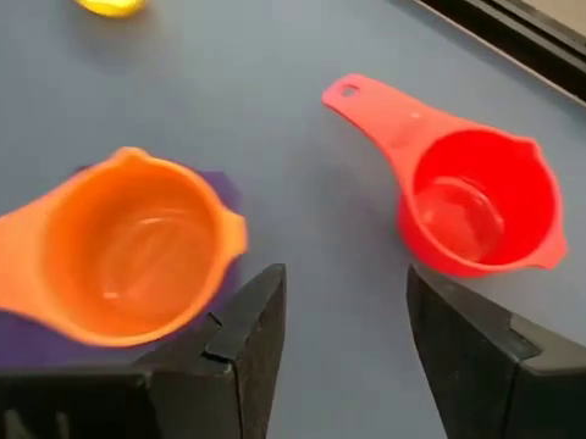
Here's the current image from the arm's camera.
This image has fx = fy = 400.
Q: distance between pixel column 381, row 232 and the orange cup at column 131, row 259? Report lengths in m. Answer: 0.134 metres.
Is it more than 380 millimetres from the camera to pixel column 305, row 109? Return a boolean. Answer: False
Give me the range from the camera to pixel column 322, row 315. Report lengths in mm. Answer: 216 millimetres.
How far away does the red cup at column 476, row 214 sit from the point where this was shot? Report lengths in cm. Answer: 22.5 centimetres.
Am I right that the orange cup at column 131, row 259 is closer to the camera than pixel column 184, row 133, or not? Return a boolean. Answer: True
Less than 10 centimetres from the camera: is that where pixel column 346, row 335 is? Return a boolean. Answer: False
